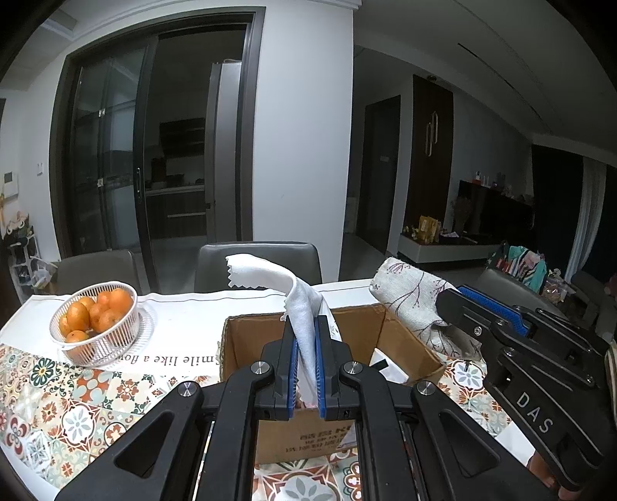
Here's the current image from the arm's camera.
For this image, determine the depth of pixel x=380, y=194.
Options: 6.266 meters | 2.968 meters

2.968 meters

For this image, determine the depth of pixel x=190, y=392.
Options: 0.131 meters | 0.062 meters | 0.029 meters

0.062 meters

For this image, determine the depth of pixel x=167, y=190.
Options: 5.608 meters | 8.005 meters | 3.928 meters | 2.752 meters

2.752 meters

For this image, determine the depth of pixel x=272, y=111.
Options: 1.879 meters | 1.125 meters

1.125 meters

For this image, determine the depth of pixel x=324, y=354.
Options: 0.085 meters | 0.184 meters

0.085 meters

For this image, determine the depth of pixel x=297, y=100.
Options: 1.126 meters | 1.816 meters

1.126 meters

